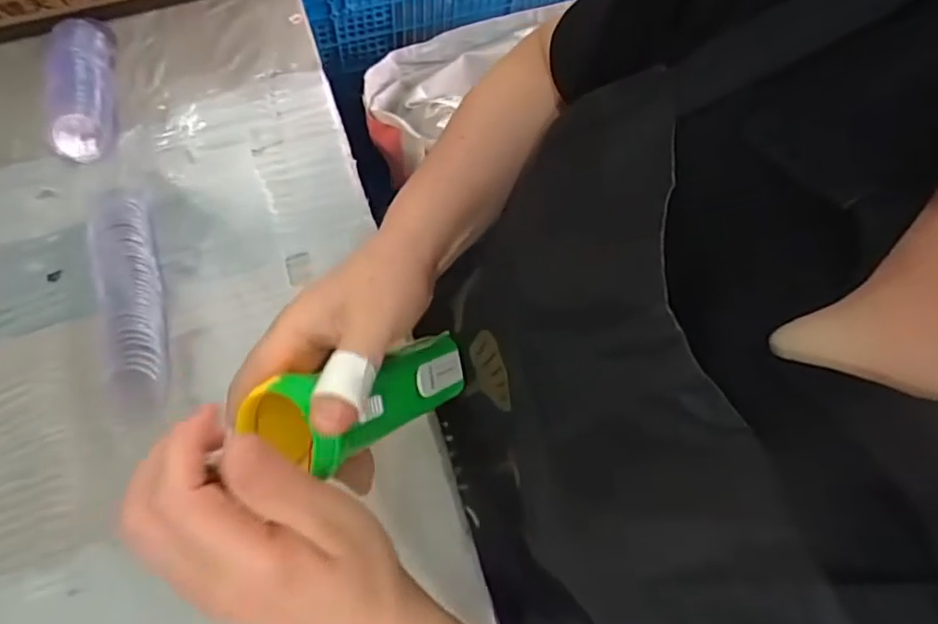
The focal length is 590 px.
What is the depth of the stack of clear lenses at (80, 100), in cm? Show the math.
Edges: (80, 19), (79, 164)
True span: about 12.2 cm
Apparent span = sqrt((80 - 79)^2 + (164 - 19)^2) = 145 px
Depth = focal length * true span / apparent span = 590 * 12.2 / 145 = 49.6 cm
